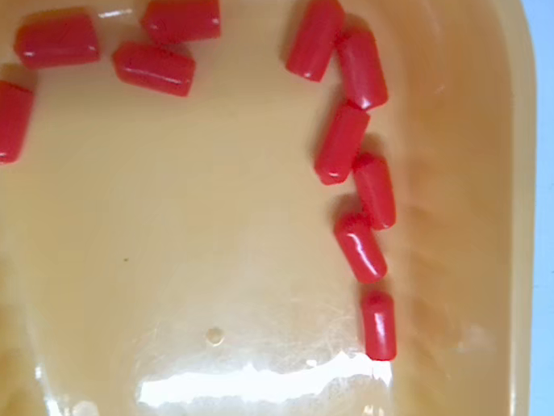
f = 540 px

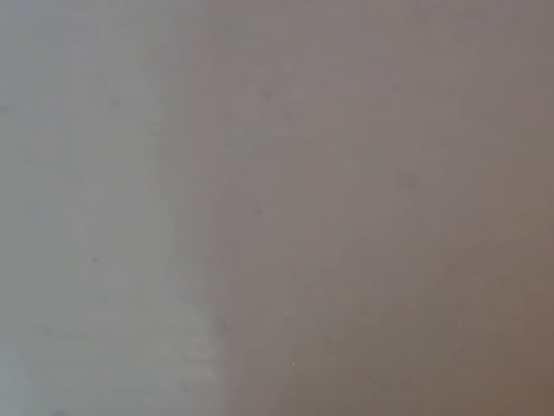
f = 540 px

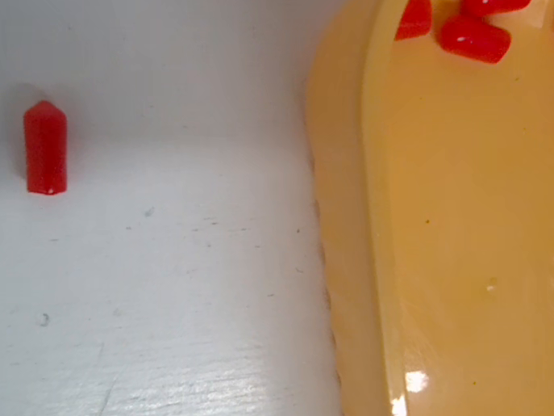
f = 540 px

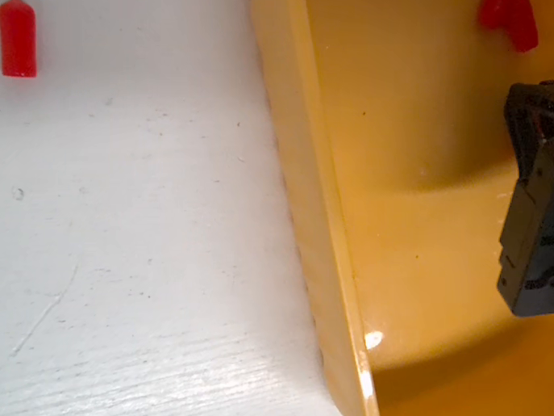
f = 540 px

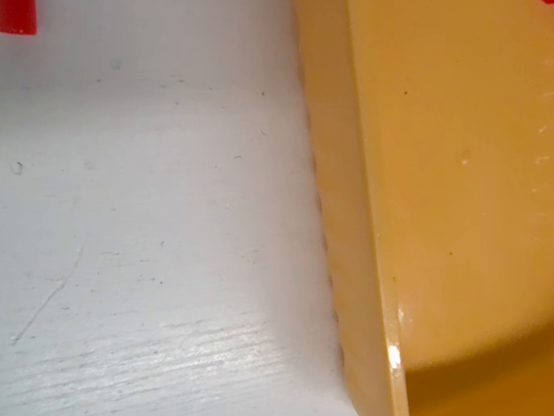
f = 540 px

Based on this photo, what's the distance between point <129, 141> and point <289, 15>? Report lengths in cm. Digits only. 7.1
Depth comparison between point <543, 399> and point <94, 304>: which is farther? point <543, 399>
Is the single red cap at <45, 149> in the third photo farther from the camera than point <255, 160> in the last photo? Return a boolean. false
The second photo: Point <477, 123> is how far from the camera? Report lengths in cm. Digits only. 6.5
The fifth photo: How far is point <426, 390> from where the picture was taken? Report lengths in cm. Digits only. 24.7
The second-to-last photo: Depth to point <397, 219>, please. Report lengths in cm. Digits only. 25.6
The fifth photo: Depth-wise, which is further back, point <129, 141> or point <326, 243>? point <326, 243>
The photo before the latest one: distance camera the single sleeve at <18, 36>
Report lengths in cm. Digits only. 18.5
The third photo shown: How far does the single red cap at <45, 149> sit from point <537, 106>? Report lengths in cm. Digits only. 17.7
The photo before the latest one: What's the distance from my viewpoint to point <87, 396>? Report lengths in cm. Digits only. 21.3
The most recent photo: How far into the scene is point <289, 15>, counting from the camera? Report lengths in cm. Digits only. 19.9
